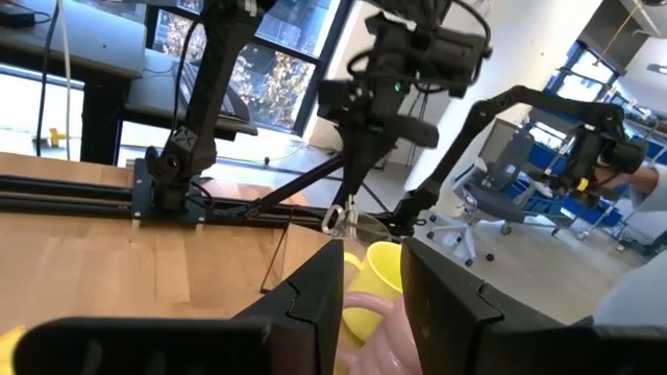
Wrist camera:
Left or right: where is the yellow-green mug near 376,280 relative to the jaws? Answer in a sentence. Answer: That's right.
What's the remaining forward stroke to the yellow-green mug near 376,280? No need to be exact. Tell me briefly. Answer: Close to 19 cm.
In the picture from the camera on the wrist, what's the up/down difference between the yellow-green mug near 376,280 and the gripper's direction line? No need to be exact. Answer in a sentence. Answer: That's 14 cm down, gripper frame.
